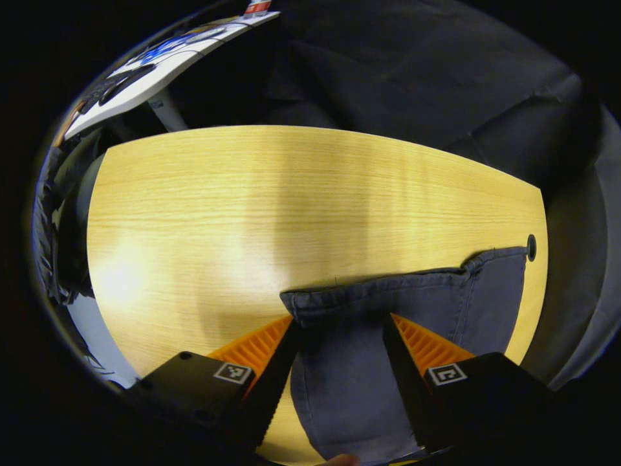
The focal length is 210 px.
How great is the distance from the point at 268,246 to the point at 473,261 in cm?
20.5

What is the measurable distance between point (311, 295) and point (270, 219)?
7.1 centimetres

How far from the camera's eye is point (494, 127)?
339 millimetres

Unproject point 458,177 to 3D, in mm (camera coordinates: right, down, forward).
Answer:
(166, -75, 185)

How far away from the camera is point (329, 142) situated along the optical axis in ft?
0.55

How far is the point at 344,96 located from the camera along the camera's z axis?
1.538 feet

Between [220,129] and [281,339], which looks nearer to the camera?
[281,339]

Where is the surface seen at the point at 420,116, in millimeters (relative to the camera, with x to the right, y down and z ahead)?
(281, -371, 426)

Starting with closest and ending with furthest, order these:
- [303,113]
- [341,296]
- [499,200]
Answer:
[341,296]
[499,200]
[303,113]

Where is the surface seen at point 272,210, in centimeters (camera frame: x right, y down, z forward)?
(-3.0, -2.0, 15.7)

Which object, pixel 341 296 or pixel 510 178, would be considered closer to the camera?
pixel 341 296

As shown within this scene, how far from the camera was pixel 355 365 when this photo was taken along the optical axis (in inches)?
5.73

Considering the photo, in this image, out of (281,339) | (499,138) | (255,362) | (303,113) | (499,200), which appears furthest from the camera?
(303,113)

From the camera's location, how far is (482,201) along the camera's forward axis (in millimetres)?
188

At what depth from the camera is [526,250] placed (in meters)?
0.19

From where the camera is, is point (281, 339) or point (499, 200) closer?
point (281, 339)

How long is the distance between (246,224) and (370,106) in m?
0.54

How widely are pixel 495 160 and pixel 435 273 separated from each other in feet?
1.75

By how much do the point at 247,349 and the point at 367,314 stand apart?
0.10 metres

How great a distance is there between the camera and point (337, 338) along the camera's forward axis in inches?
5.77

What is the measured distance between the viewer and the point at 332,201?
164 mm

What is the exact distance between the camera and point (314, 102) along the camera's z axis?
569mm

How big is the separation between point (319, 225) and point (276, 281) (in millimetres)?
59
